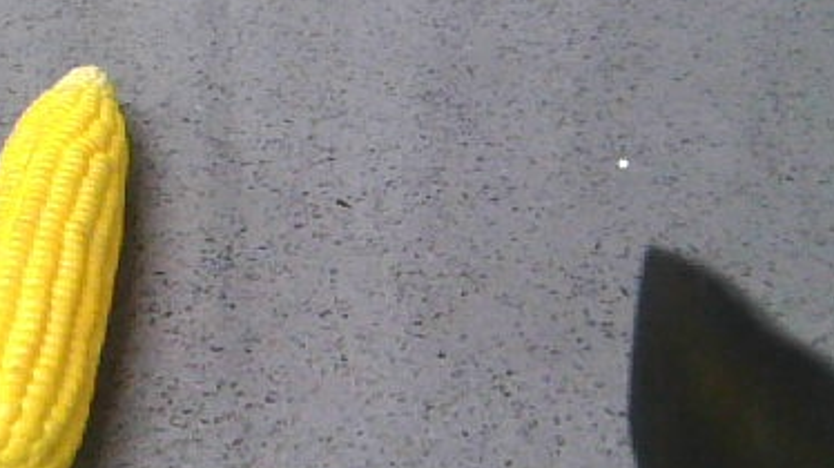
the corn @ <16, 322> sideways distance from gripper:
left by 7.3 cm
the corn @ <16, 322> ahead of fingertips along the approach axis:
15.8 cm
